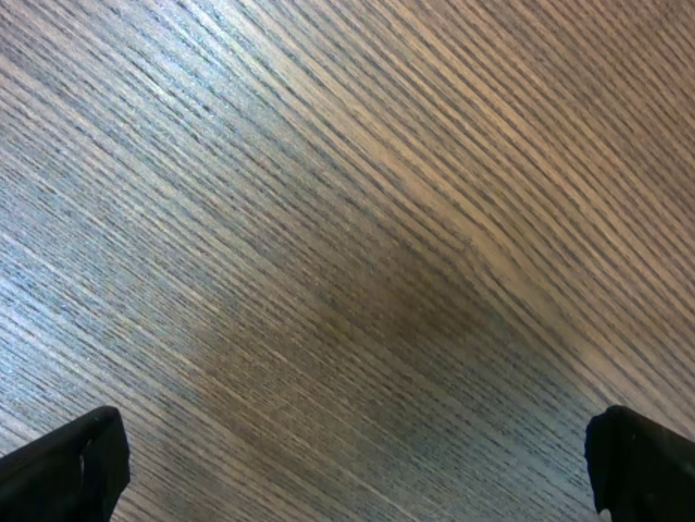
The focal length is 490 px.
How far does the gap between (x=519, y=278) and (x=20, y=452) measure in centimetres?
10.7

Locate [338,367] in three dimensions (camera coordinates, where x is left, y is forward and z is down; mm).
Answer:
(2, 123, 27)

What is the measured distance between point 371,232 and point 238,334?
0.135ft

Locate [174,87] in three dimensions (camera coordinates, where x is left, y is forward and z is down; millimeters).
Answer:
(40, 114, -40)

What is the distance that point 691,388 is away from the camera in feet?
0.416

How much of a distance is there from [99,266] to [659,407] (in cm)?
14.9

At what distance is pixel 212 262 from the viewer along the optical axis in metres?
0.119

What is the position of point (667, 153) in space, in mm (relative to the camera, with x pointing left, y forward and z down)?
(-81, 119, -27)

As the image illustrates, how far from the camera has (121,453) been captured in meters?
0.096

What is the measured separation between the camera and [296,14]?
0.113 m

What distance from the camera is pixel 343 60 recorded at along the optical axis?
114mm

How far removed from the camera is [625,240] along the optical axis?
121mm

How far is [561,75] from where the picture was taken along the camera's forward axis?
11.6 centimetres

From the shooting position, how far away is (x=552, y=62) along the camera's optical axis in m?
0.116

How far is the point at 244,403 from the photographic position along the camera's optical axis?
4.83 inches

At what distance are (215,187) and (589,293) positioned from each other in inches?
3.84

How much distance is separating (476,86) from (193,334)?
0.091 m

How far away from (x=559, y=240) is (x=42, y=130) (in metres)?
0.127
